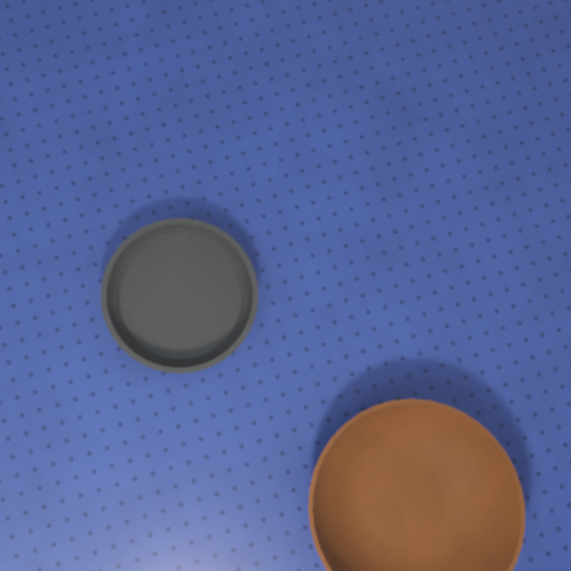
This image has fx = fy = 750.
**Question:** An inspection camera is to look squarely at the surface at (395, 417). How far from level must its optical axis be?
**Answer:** 36 deg

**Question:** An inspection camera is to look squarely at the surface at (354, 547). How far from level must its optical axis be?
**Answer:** 55 deg

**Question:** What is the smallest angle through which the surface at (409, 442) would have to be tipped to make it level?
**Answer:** 30 deg

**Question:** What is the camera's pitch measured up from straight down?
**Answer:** 12 deg

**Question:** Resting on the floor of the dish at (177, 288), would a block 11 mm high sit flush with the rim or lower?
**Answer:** Yes

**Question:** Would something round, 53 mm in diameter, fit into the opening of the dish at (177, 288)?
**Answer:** Yes

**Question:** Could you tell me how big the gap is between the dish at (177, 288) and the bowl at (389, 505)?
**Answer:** 93 mm

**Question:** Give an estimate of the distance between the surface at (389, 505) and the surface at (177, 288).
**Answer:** 227 mm

